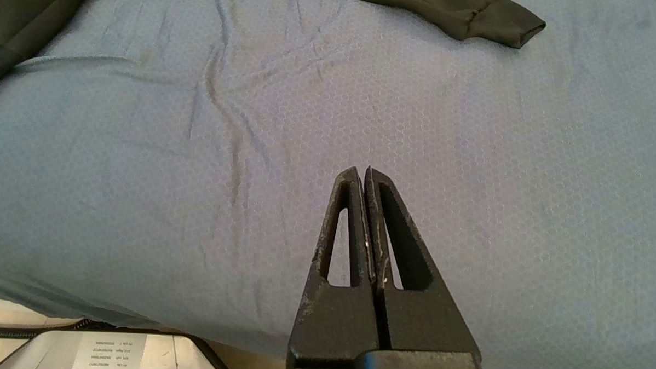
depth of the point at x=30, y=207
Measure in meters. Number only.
0.307

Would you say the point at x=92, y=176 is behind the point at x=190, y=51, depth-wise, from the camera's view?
No.

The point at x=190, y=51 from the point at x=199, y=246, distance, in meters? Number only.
0.210

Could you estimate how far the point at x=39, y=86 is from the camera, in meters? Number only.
0.349

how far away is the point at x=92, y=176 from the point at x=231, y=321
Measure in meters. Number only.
0.178

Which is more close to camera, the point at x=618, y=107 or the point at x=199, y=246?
point at x=199, y=246

